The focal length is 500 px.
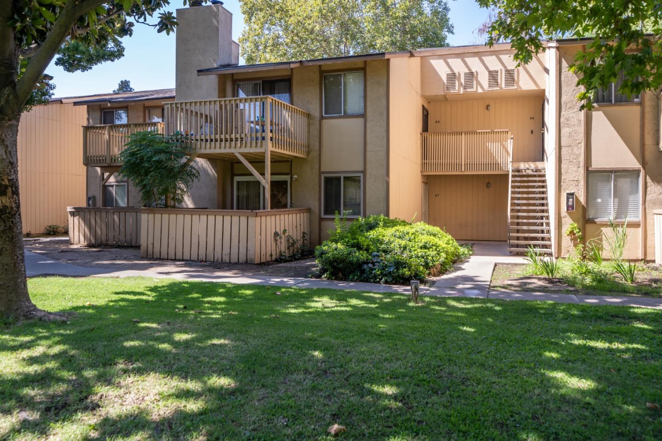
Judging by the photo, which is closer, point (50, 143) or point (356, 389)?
point (356, 389)

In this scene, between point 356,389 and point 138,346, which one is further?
point 138,346

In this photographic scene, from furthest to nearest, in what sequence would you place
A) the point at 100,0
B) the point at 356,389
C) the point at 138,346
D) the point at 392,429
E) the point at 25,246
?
the point at 25,246 > the point at 100,0 > the point at 138,346 > the point at 356,389 > the point at 392,429

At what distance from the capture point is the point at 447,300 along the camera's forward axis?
25.2 ft

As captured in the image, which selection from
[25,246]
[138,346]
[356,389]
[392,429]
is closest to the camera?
[392,429]

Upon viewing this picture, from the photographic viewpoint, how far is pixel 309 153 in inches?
603

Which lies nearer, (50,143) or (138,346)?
(138,346)

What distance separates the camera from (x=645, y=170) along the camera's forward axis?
12766mm

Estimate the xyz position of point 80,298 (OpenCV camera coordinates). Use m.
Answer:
(-3.66, 1.14, 7.33)

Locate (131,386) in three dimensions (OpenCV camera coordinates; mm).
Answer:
(-1577, 1311, 3965)

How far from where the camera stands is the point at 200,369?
4.32 m

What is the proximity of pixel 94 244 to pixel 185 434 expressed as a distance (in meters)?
15.3

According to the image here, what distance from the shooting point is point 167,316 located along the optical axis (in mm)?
6227

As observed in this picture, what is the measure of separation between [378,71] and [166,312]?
10.4 meters

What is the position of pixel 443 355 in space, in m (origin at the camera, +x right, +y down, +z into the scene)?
(1.07, 1.28, 4.76)

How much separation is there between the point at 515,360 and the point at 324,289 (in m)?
4.42

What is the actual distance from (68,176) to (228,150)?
44.0ft

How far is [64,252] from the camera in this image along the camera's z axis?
14.6m

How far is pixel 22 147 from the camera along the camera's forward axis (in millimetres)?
20672

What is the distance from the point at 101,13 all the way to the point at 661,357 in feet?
24.3

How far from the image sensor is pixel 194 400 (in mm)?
3742

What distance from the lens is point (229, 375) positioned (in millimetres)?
4207

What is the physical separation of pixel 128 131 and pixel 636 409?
16.9 m
